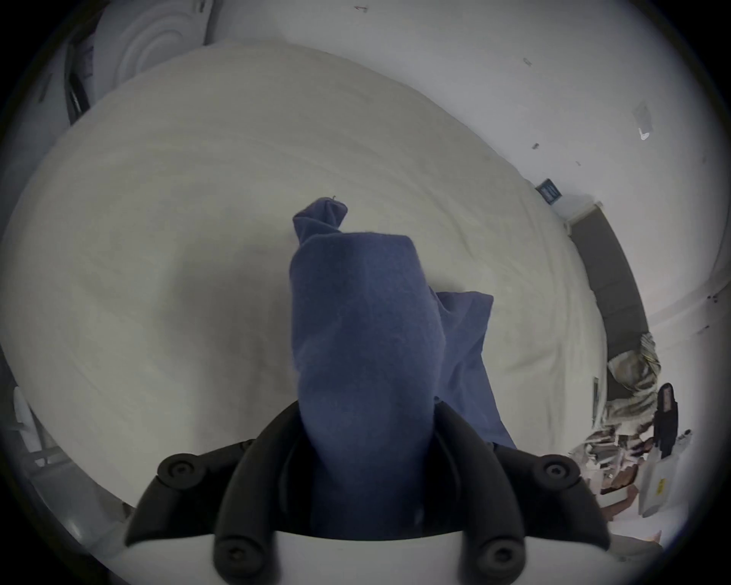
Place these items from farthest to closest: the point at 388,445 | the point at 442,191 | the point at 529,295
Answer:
the point at 529,295 > the point at 442,191 > the point at 388,445

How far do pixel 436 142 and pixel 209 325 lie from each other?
0.502 metres

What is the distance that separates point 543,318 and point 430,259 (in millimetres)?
314

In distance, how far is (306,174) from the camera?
19.9 cm

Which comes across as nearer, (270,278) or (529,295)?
(270,278)

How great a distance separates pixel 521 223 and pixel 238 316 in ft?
1.976

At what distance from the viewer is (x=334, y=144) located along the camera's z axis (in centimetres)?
23.3

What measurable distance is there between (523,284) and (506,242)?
0.083m

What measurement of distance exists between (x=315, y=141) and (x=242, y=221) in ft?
0.482

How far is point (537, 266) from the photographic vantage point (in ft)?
1.306

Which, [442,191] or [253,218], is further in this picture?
[442,191]

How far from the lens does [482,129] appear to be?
711 millimetres

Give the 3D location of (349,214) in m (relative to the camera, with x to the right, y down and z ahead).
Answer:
(-0.016, -0.077, 0.204)

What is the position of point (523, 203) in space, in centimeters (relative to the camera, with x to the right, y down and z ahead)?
(50.4, -28.6, 53.7)

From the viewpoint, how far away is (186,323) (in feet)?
0.384

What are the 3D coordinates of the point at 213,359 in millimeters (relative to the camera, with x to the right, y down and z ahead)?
(-103, 45, 119)

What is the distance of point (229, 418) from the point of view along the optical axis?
0.364 feet

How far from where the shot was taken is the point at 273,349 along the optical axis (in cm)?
14.0

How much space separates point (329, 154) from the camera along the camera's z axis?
0.729ft

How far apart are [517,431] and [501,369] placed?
10.8cm

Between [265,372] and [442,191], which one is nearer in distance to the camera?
[265,372]

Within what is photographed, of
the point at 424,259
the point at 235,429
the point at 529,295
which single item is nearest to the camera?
the point at 235,429

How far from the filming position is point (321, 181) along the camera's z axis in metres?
0.204
